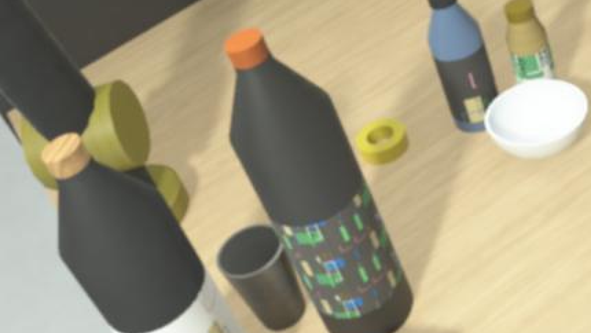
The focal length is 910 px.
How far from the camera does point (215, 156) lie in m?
1.136

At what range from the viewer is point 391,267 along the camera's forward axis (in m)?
0.803

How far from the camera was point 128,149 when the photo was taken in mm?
975

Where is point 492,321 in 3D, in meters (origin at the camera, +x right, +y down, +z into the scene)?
(0.171, 0.134, 0.800)

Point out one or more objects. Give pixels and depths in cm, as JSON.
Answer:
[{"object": "bottle", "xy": [157, 296], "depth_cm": 69.5}, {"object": "bowl", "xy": [538, 119], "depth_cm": 96.3}]

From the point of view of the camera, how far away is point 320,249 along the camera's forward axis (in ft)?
2.477

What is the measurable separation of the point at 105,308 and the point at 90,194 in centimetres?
9.8

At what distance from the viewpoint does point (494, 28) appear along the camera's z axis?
3.701ft

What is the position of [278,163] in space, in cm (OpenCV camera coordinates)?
(-1.3, -0.3, 69.7)

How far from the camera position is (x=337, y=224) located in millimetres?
742

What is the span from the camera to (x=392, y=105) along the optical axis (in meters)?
1.084

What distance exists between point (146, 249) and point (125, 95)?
0.367m

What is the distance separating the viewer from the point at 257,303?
2.789 ft

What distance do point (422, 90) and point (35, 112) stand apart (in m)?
0.446

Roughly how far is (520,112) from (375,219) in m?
0.275
